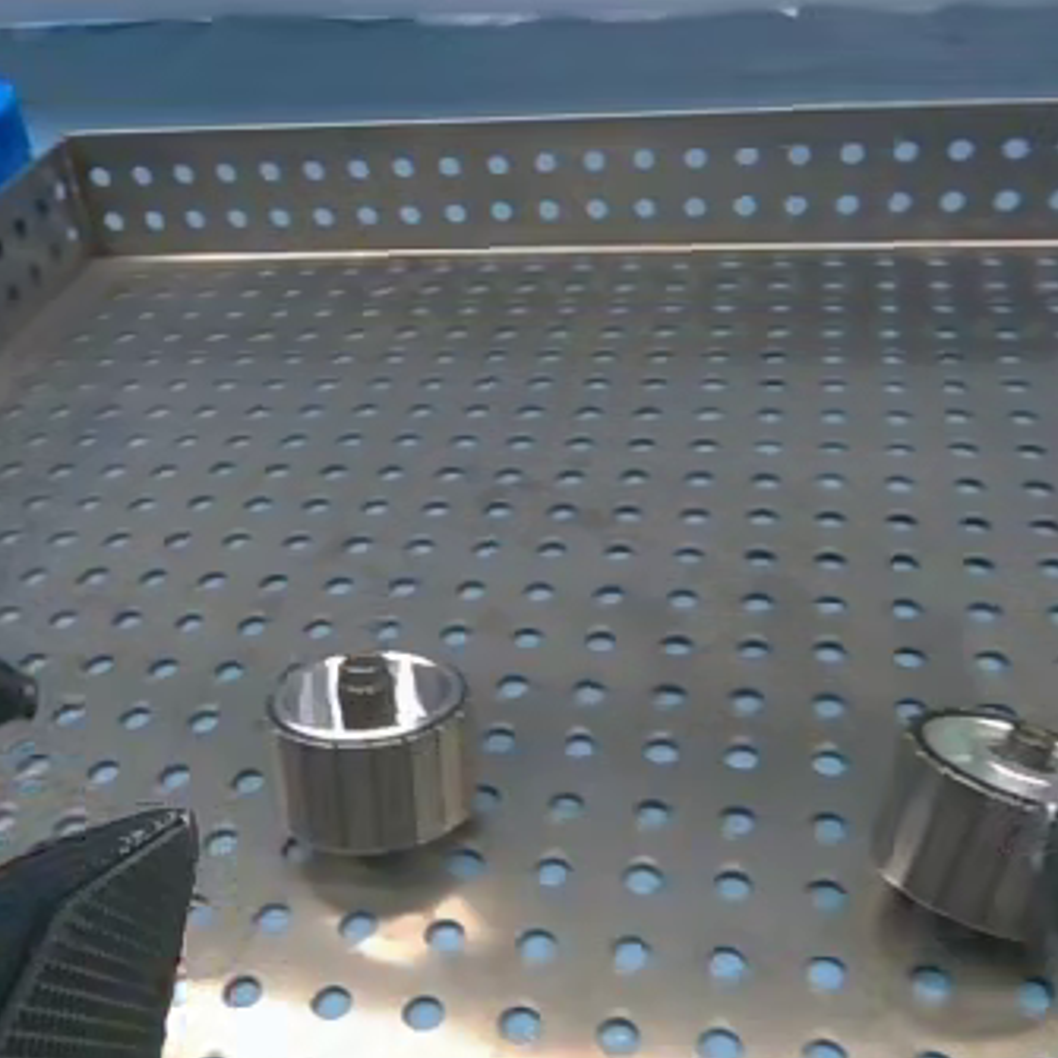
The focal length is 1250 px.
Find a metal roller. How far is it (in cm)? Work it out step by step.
Position in the image: (983, 781)
Endpoints: (950, 918), (1039, 726)
Apparent span = √((1039 − 950)² + (918 − 726)²) = 212 px
Real span ≈ 3.4 cm
Distance from the camera = focal length × real span ÷ apparent span = 1250 × 3.4 ÷ 212 = 20.0 cm
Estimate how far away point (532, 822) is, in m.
0.230
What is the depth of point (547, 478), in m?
0.312
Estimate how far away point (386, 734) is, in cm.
21.0
